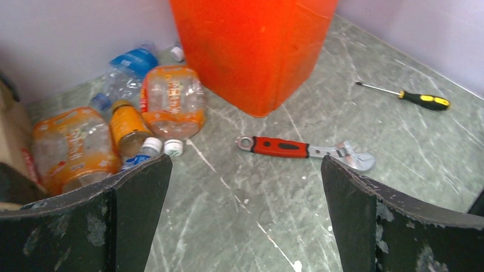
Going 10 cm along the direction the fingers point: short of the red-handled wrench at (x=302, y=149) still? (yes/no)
Yes.
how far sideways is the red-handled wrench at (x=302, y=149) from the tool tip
9.1 cm right.
